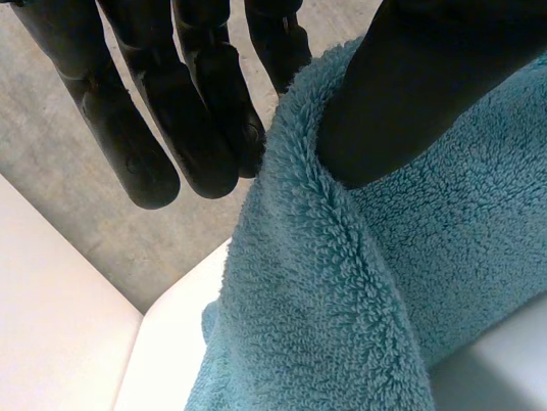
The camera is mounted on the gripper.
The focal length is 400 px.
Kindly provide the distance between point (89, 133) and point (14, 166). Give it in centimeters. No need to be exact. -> 13
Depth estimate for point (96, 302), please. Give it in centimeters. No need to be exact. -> 59
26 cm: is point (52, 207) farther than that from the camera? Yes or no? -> yes
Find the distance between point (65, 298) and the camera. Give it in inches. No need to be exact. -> 21
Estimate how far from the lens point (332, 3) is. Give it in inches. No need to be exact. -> 25
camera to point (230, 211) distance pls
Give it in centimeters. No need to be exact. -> 68
